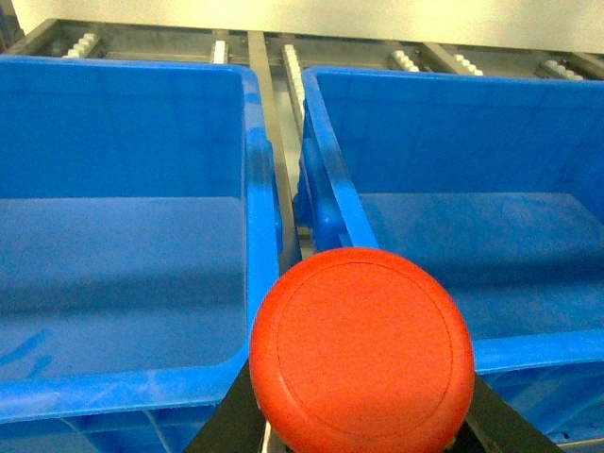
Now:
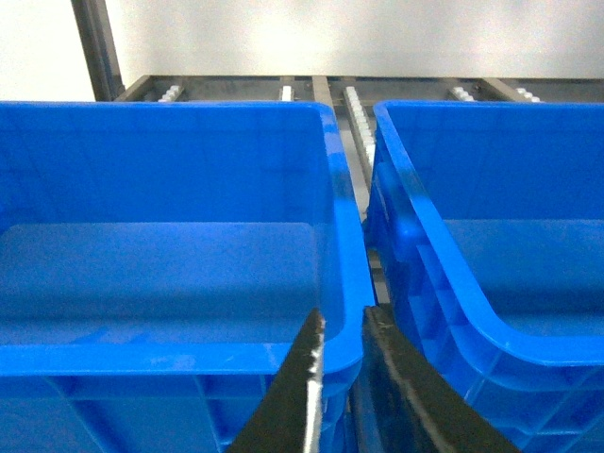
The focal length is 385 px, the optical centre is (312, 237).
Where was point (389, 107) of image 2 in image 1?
[318, 74]
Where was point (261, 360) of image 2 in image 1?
[141, 392]
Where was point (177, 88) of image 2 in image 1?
[92, 36]
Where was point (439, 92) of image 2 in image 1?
[380, 55]
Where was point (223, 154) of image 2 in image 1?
[134, 122]
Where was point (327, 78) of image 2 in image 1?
[263, 34]
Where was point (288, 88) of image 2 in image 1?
[221, 43]
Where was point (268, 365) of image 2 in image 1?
[148, 399]
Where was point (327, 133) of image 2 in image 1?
[248, 104]
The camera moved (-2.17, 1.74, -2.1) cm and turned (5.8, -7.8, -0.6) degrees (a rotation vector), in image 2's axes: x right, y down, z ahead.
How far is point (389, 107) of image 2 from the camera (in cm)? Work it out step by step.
Same point in image 1: (318, 74)
Lens distortion: small
Without the rotation = (318, 74) rotated by (-5.8, 7.8, 0.6) degrees = (371, 117)
Parallax in x = 371 - 389 = -18 px
Pixels from centre = 371 - 312 = 59 px
Depth = (focal length × move right - pixels from centre × move ahead) / parallax = (385 × (-2.17) - 59 × (-2.1)) / (-18) = (-835.45 - (-123.9)) / (-18) = -711.55 / (-18) = 39.5 cm
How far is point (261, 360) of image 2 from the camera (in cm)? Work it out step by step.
Same point in image 1: (141, 392)
Lens distortion: small
Without the rotation = (141, 392) rotated by (-5.8, 7.8, 0.6) degrees = (193, 429)
Parallax in y = 429 - 360 = 69 px
Pixels from centre = 429 - 237 = 192 px
Depth = (focal length × move down - pixels from centre × move ahead) / parallax = (385 × 1.74 - 192 × (-2.1)) / 69 = (669.9 - (-403.2)) / 69 = 1073.1 / 69 = 15.6 cm
